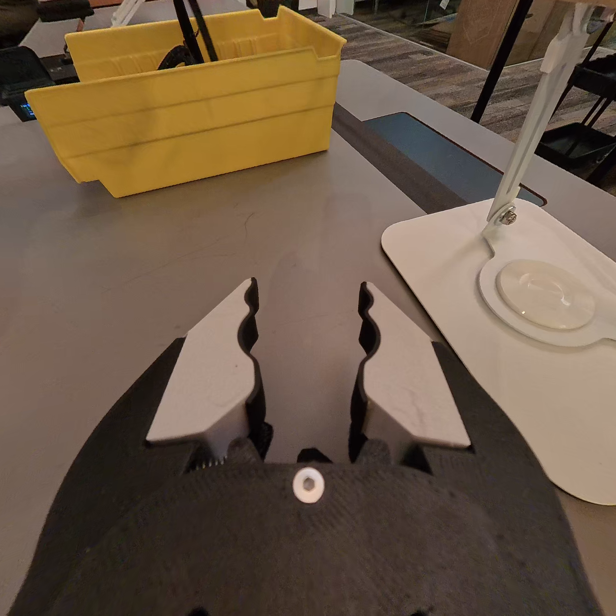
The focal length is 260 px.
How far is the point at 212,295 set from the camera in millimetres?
217

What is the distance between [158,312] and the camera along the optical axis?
21.0 centimetres

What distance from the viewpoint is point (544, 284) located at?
0.19 meters

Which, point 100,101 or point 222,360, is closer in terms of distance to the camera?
point 222,360

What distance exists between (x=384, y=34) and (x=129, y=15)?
3.70 meters

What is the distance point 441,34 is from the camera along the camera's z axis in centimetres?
271.0

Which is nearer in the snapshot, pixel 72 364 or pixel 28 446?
pixel 28 446

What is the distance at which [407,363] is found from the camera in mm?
82

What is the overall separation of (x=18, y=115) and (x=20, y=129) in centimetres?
3.2

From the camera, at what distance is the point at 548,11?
84.38 inches

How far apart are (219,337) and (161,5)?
163.3cm

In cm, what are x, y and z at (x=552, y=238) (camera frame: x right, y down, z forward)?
(21.6, -6.1, 22.9)

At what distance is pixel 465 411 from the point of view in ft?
0.22

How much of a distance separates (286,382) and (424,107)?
1.538 feet

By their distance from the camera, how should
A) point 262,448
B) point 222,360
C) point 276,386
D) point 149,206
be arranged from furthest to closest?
point 149,206
point 276,386
point 262,448
point 222,360

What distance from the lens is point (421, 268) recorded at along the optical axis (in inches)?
8.57

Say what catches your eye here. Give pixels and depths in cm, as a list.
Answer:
- dark inset panel (433, 156): 32.2 cm
- yellow bin (193, 123): 25.9 cm
- grey table (166, 253): 24.7 cm

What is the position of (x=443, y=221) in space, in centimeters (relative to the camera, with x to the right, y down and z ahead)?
(13.1, -8.4, 24.9)
